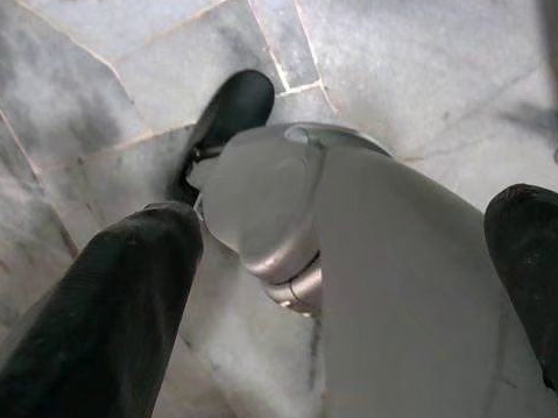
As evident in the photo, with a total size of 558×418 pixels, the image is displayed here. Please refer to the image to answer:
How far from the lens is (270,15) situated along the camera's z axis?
540 mm

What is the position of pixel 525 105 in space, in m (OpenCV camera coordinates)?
(0.323, -0.135, 0.594)

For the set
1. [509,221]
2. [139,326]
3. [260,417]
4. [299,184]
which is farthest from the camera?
[260,417]

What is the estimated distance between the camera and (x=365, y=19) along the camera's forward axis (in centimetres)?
55.0

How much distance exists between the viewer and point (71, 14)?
1.735ft

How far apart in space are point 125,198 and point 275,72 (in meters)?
0.234

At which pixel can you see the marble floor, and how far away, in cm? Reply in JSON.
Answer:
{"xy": [429, 19], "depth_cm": 55.5}

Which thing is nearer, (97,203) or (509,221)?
(509,221)

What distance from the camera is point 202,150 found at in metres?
0.529

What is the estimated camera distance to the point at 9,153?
0.566 m

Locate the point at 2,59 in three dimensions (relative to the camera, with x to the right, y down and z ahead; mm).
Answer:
(-301, -164, 538)

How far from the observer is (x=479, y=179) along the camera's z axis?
24.28 inches

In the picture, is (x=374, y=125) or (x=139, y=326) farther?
(x=374, y=125)

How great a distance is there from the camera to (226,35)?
542 millimetres

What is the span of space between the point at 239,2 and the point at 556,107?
0.428 meters

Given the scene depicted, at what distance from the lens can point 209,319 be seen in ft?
2.067

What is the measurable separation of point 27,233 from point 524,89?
64.5 cm

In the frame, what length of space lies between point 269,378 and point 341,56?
0.435 meters
